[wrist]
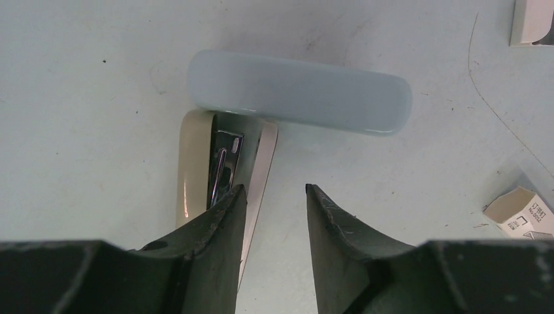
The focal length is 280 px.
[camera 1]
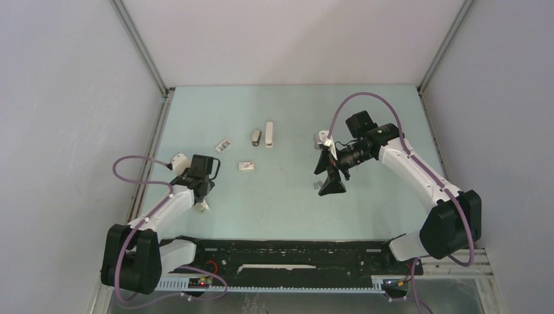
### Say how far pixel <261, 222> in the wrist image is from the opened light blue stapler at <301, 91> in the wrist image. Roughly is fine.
The Euclidean distance from pixel <261, 222> in the wrist image to the opened light blue stapler at <301, 91> in the wrist image measures 95 mm.

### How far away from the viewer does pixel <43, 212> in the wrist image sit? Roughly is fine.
Pixel <43, 212> in the wrist image lies at roughly 167 mm from the camera.

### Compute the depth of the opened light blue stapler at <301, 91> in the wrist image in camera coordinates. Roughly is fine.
The opened light blue stapler at <301, 91> in the wrist image sits 124 mm from the camera.

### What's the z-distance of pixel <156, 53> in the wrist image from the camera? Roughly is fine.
The estimated depth of pixel <156, 53> in the wrist image from the camera is 158 mm.

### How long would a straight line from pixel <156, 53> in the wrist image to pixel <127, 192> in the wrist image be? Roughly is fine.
In the real scene, pixel <156, 53> in the wrist image and pixel <127, 192> in the wrist image are separated by 84 mm, point to point.

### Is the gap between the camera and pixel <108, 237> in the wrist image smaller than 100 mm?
Nope

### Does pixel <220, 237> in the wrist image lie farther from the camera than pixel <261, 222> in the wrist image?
Nope

